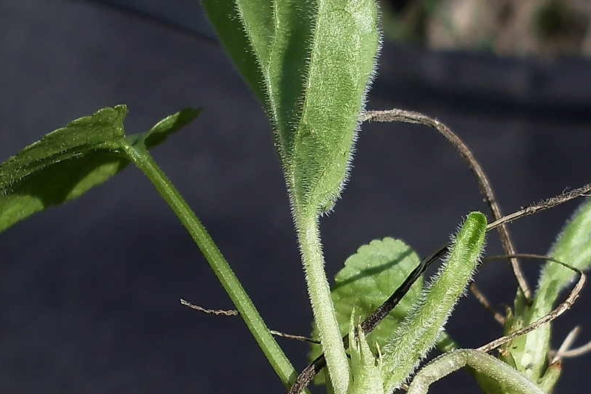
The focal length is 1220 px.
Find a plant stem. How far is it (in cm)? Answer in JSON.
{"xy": [231, 285], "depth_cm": 9.1}
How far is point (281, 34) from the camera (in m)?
0.092
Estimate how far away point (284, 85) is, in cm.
9.2
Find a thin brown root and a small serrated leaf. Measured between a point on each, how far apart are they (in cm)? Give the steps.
Thin brown root: pixel (471, 166), depth ≈ 9.9 cm
Small serrated leaf: pixel (289, 31), depth ≈ 9.2 cm
Offset across the image ≈ 1.8 cm
Depth offset = 9.9 − 9.2 = 0.7 cm
Straight-line distance = √(offset across the image² + depth offset²) = √(1.8² + 0.7²) = 1.9 cm
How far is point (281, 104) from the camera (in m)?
0.092
